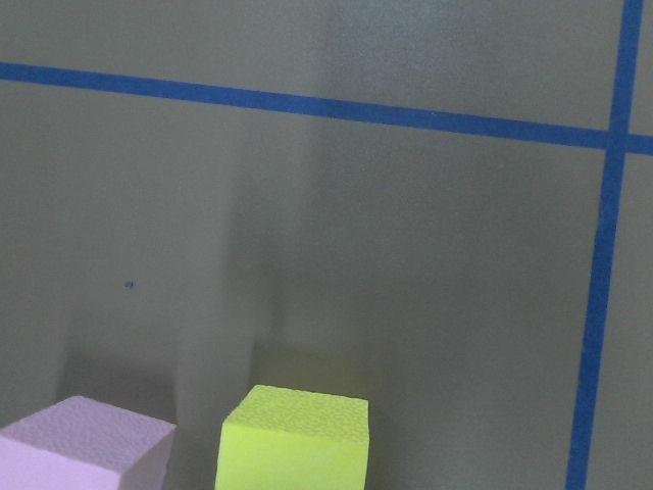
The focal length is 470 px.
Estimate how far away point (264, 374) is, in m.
0.256
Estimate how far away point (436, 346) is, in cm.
24.9
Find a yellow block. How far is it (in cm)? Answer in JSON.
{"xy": [296, 439], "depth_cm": 18.9}
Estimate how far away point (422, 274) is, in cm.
25.1
